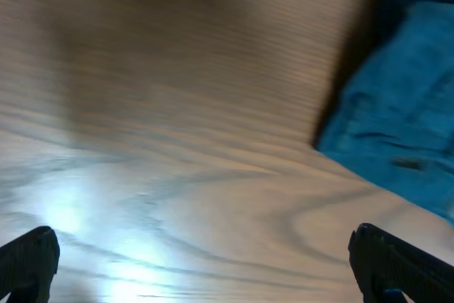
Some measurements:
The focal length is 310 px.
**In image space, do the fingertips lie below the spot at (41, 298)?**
No.

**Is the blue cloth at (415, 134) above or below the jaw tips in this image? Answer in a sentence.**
In the image, the blue cloth at (415, 134) is above the jaw tips.

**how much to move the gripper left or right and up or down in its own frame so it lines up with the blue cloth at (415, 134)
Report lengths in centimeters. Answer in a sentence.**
To line the gripper up with the blue cloth at (415, 134) in its own frame, it should move 18.0 cm right and 4.5 cm down.

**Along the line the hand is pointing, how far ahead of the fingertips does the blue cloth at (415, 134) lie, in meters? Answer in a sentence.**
The approach-axis offset between the TCP and the blue cloth at (415, 134) is 0.164 m.

